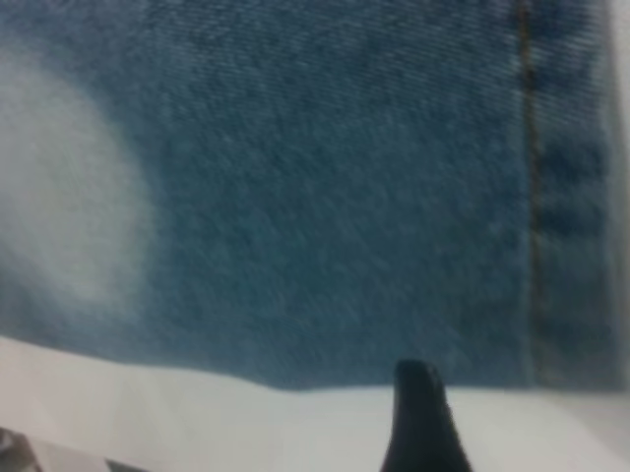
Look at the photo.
> Tell me which of the surface at (x=31, y=407) and the surface at (x=376, y=264) sits nearer to the lens.
The surface at (x=376, y=264).
> Say the depth of the surface at (x=418, y=33).
11.8 cm.
> Which is the far one, the surface at (x=141, y=402) or the surface at (x=420, y=420)?
The surface at (x=141, y=402).
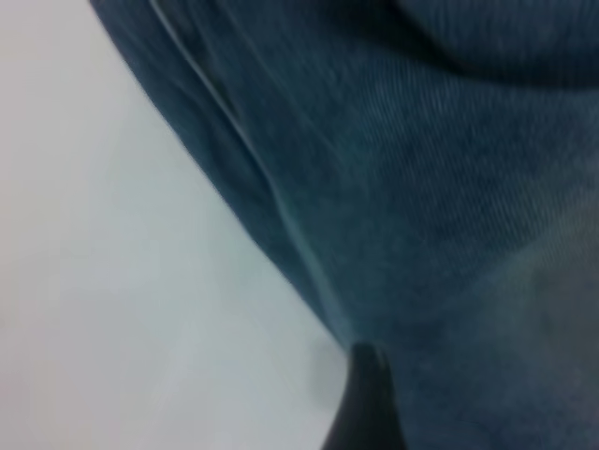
> Say the depth of the surface at (x=161, y=271).
24.7 cm.
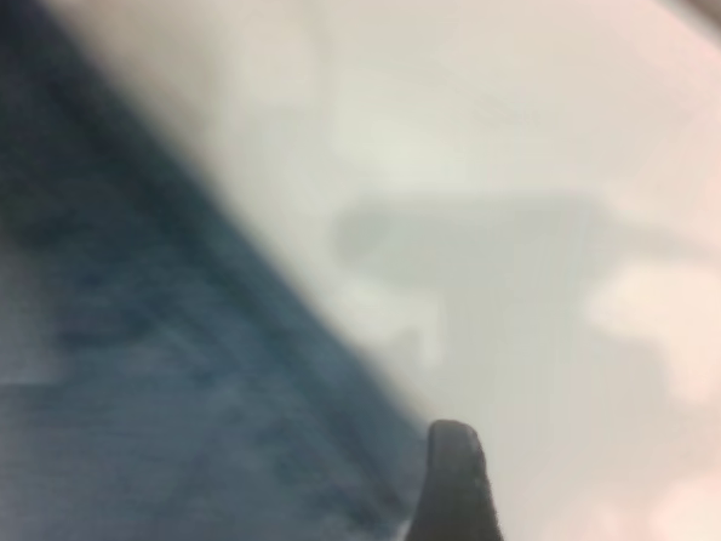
> Say the depth of the surface at (x=598, y=255).
29.4 cm.
